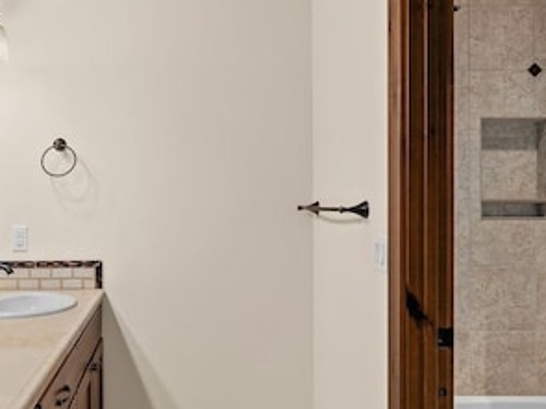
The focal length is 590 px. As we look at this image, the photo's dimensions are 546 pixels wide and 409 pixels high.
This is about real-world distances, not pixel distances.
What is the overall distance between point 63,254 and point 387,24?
168 cm

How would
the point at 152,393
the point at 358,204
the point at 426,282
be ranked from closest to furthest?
the point at 426,282, the point at 358,204, the point at 152,393

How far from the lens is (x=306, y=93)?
2.90 metres

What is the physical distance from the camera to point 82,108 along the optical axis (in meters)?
2.71

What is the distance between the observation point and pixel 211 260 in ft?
9.18

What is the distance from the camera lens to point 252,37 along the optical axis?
9.47 ft

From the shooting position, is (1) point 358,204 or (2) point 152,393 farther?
(2) point 152,393

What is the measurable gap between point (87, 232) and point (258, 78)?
1081 millimetres

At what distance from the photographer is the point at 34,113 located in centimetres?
266

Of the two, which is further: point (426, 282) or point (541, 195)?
point (541, 195)

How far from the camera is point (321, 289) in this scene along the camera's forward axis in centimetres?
274

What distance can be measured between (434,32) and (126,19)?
1.53 metres

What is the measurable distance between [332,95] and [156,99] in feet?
2.64

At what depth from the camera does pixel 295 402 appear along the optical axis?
9.30ft

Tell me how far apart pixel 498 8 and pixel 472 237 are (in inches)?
40.1

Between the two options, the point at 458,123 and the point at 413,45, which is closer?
the point at 413,45

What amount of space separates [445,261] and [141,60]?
67.2 inches

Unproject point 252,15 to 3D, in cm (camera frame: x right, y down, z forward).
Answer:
(-12, -88, 289)

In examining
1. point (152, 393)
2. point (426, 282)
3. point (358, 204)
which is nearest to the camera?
point (426, 282)

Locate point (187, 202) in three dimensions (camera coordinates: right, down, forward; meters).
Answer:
(-0.41, -0.01, 2.79)

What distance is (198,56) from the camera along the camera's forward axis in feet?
9.31

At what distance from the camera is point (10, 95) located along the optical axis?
2641 mm

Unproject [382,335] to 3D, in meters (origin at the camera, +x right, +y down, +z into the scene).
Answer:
(0.33, 0.42, 1.96)
